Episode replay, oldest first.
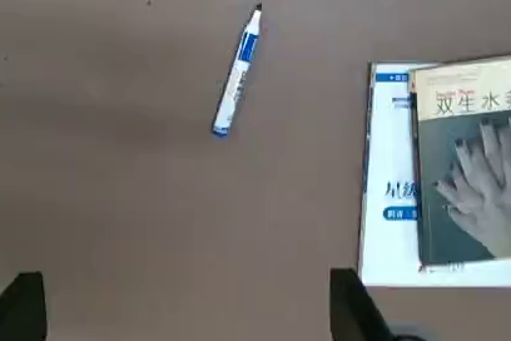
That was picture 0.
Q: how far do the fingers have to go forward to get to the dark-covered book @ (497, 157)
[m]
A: The dark-covered book @ (497, 157) is 0.326 m ahead.
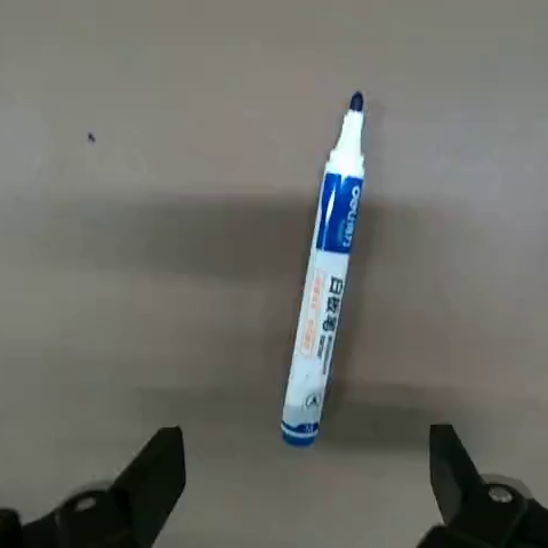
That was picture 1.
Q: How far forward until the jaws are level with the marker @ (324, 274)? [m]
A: 0.016 m from the fingertips.
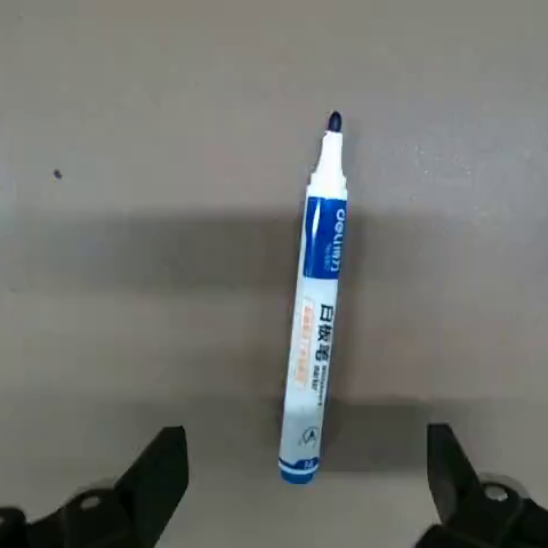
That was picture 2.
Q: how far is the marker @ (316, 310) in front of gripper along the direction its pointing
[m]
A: About 0.008 m along the axis.
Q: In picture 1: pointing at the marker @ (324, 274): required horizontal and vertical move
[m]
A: Just 0.005 m to the right and 0.054 m up.
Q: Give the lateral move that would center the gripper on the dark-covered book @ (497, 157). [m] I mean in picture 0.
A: Roughly 0.287 m to the right for the dark-covered book @ (497, 157).
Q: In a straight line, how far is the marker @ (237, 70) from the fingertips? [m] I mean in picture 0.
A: Roughly 0.338 m.
